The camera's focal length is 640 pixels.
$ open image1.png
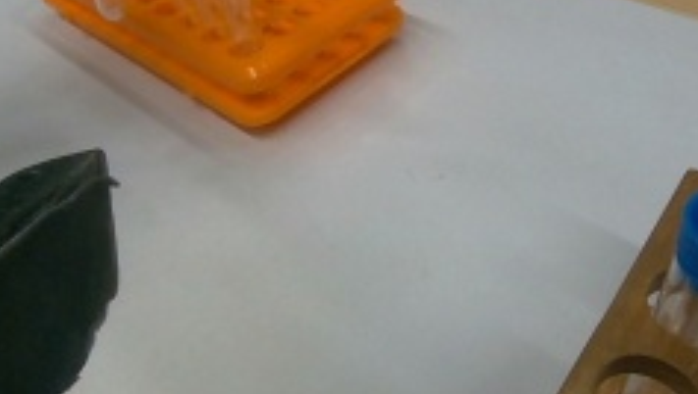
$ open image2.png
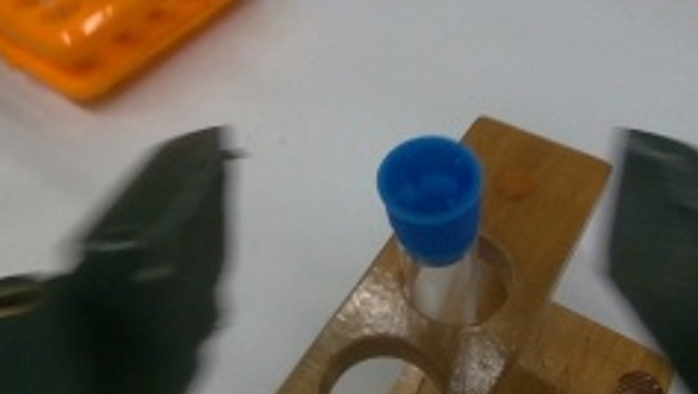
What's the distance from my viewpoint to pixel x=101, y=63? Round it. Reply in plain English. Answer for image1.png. Its depth is about 40 cm.
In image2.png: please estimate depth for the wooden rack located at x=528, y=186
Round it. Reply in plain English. I'd estimate 15 cm.
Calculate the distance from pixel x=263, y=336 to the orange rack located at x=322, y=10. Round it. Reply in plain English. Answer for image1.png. I get 17 cm.
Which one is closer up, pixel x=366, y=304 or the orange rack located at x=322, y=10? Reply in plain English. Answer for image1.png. The closer one is pixel x=366, y=304.
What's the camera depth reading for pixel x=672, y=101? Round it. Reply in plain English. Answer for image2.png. Pixel x=672, y=101 sits about 28 cm away.
